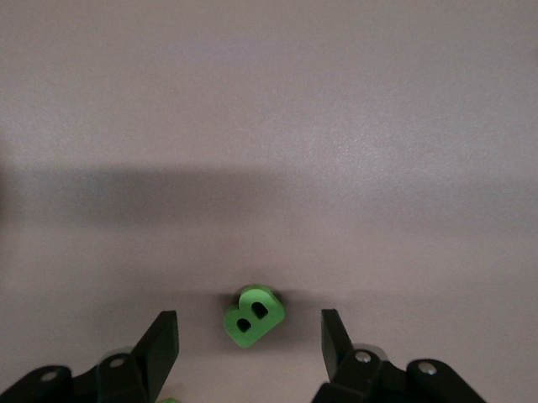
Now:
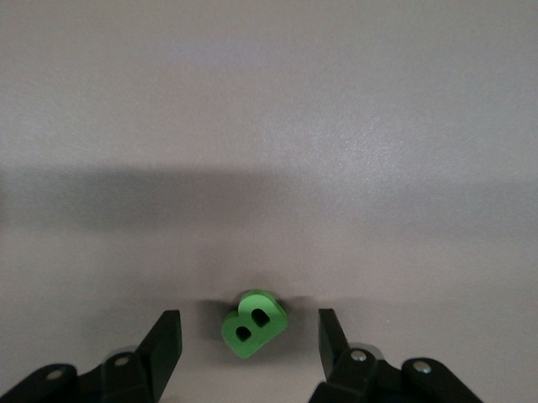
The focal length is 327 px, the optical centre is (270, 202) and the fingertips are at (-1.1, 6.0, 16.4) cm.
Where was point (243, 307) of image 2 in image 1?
[243, 300]
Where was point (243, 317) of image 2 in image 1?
[243, 310]
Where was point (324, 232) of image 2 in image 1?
[318, 231]
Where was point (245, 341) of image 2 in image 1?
[245, 332]
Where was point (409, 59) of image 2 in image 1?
[398, 70]
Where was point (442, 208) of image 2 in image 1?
[428, 209]
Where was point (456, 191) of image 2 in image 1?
[440, 192]
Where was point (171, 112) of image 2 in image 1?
[176, 121]
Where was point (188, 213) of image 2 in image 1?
[192, 214]
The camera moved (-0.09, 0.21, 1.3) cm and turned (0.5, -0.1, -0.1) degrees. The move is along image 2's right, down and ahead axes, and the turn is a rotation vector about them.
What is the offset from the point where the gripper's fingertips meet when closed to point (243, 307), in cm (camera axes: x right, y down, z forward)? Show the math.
In image 1: (243, 300)
Lens distortion: small
Without the rotation = (243, 300) rotated by (-0.5, 0.1, 0.1) degrees = (243, 303)
Disparity in y = 303 - 307 = -4 px, too small to triangulate
Depth by eye ≈ 16.1 cm
Right of the camera = (x - centre x) * depth / focal length = (243 - 270) * 16.1 / 327 = -1.3 cm
Down from the camera = (y - centre y) * depth / focal length = (307 - 202) * 16.1 / 327 = 5.2 cm
Offset = (right, down, depth) - fingertips = (-1.3, 5.2, 16.1) - (-1.1, 6.0, 16.4) = (-0.2, -0.8, -0.3) cm
Would closing now pinch that exact spot? yes
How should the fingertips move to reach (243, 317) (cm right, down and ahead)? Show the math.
In image 1: (243, 310)
Lens distortion: small
Without the rotation = (243, 310) rotated by (-0.5, 0.1, 0.1) degrees = (243, 313)
Disparity in y = 313 - 317 = -4 px, too small to triangulate
Depth by eye ≈ 16.1 cm
Right of the camera = (x - centre x) * depth / focal length = (243 - 270) * 16.1 / 327 = -1.3 cm
Down from the camera = (y - centre y) * depth / focal length = (317 - 202) * 16.1 / 327 = 5.7 cm
Offset = (right, down, depth) - fingertips = (-1.3, 5.7, 16.1) - (-1.1, 6.0, 16.4) = (-0.2, -0.3, -0.3) cm
Would closing now pinch that exact spot? yes
